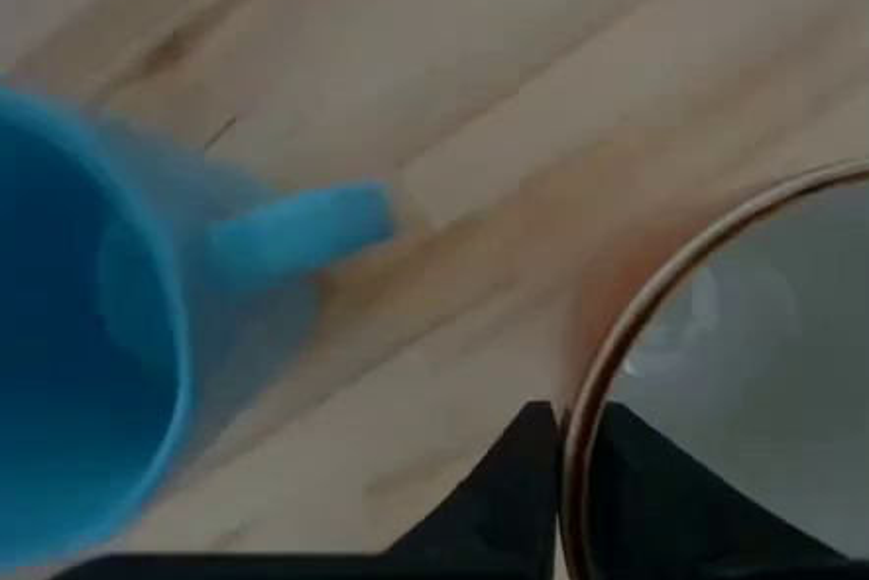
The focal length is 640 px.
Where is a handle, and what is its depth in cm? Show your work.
Location: (272, 244)
Edge pixels: (218, 262), (387, 204)
Apparent size = sqrt((387 - 218)**2 + (262 - 204)**2) = 179 px
Real size ~ 3.2 cm
Depth = focal length * real size / apparent size = 640 * 3.2 / 179 = 11.4 cm
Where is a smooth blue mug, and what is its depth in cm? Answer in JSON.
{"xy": [101, 291], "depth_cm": 19.1}
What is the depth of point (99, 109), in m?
0.191
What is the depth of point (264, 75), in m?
0.189
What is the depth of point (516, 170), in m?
0.194
